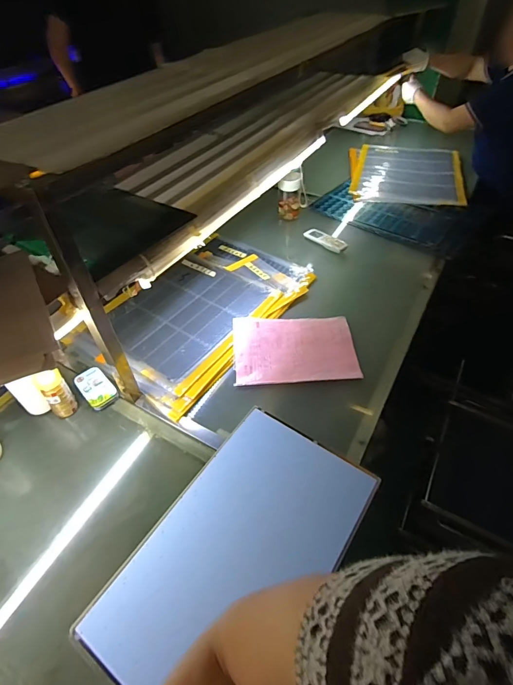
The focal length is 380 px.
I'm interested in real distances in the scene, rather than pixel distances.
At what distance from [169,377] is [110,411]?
146 mm

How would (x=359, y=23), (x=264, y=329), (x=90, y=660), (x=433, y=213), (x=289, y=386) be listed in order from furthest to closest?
(x=433, y=213) → (x=359, y=23) → (x=264, y=329) → (x=289, y=386) → (x=90, y=660)

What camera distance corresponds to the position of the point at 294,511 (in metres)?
0.69

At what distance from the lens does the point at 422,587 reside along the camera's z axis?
0.19m

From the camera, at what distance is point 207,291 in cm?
110.6

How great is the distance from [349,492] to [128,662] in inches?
17.09

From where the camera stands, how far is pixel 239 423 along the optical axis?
2.678 ft

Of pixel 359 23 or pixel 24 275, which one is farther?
pixel 359 23

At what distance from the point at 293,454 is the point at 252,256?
2.265ft

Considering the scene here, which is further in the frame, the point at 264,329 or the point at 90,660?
the point at 264,329

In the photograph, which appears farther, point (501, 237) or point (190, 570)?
point (501, 237)

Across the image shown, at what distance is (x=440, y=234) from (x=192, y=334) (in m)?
0.96

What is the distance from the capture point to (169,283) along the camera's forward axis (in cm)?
115.7

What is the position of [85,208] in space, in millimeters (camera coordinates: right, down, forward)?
(-394, -309, 872)

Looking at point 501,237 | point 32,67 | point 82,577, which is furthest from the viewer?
point 32,67

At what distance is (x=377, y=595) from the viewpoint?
20.5cm

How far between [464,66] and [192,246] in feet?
5.06

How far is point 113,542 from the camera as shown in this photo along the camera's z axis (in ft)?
2.16

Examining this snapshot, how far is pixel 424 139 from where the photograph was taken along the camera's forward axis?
193.2 cm

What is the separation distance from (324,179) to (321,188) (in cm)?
4.9

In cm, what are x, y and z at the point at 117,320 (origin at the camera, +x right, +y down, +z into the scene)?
(-36.7, -5.7, 99.6)

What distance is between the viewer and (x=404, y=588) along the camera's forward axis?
194 mm

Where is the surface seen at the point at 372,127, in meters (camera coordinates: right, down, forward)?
(0.600, -1.116, 1.965)
